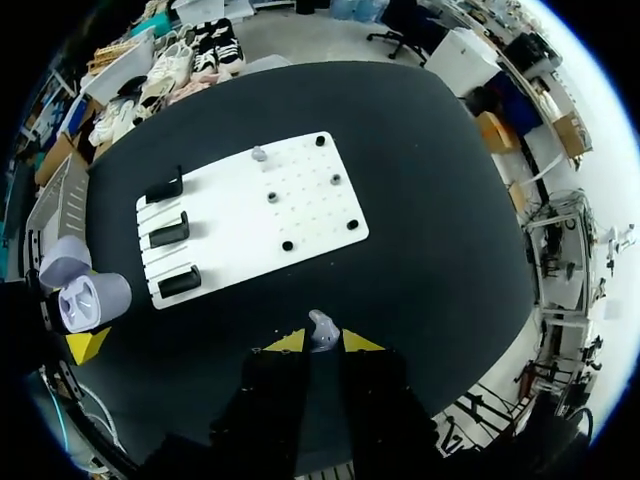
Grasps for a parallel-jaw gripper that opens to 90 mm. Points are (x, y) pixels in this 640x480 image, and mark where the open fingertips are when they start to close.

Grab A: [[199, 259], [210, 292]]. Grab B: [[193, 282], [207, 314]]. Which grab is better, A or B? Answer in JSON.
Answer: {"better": "A", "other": "finger_hits_object"}

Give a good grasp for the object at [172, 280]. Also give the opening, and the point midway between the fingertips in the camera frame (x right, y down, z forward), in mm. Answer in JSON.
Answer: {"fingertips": [[183, 265], [195, 299]], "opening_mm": 42, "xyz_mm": [-157, 37, 207]}

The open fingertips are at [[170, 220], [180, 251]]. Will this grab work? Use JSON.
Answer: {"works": true}

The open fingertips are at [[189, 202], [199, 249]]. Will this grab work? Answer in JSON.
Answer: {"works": true}

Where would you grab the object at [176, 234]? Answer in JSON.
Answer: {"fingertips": [[173, 219], [179, 251]]}

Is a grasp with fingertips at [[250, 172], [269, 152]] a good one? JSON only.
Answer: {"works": true}

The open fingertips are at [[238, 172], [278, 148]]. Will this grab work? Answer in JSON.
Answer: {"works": true}

